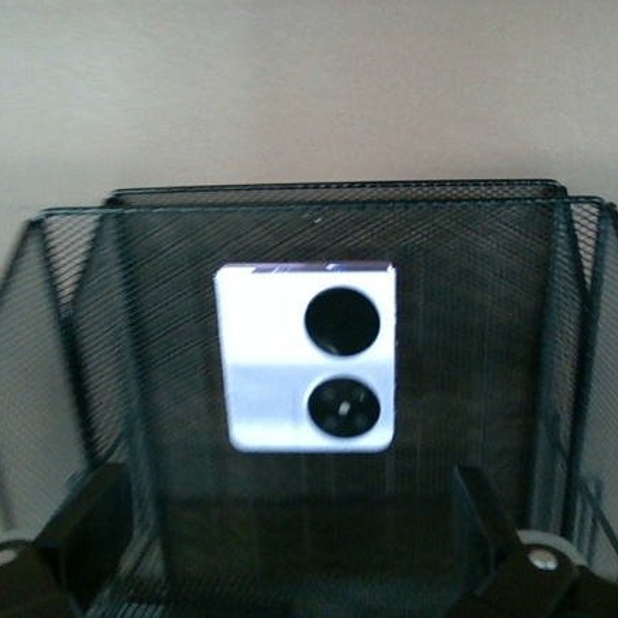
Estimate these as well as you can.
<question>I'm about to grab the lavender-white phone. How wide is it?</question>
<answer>about 7.4 centimeters</answer>
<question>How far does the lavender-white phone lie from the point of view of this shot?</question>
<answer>about 23.1 centimeters</answer>
